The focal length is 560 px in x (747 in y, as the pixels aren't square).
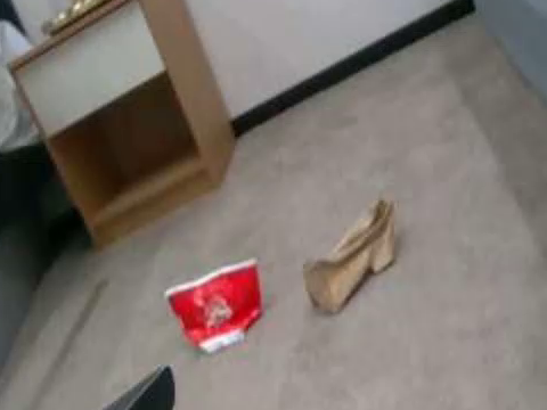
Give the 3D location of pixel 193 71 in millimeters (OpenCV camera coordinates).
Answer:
(-217, -280, 1649)

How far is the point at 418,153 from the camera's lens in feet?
3.732

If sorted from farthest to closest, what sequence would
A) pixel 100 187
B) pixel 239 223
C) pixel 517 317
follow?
pixel 100 187
pixel 239 223
pixel 517 317

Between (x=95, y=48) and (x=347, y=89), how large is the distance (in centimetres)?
68.8

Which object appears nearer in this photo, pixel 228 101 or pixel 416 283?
pixel 416 283

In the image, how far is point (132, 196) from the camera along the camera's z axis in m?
1.676

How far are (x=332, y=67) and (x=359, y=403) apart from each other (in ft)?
3.914

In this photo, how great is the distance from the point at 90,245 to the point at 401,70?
0.982 m

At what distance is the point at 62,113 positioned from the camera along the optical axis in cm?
156.5

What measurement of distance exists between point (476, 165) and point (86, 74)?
1.013 meters

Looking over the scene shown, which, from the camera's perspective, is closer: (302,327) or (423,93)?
(302,327)

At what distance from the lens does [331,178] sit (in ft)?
4.145

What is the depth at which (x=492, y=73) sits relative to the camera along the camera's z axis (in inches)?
49.48

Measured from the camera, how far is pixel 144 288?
4.303ft

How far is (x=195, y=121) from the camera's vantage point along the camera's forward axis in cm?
157.4

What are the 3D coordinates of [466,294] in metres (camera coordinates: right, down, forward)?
(0.266, 0.092, 0.740)

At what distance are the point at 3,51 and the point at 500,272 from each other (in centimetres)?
146.3

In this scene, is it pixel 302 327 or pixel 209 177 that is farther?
pixel 209 177

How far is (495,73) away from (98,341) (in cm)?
97.7

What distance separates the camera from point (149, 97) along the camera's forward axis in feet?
6.007

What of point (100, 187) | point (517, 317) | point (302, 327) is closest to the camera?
point (517, 317)

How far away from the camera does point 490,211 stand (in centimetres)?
85.8

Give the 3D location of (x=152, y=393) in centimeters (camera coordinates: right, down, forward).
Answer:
(-2.5, 3.0, 12.2)
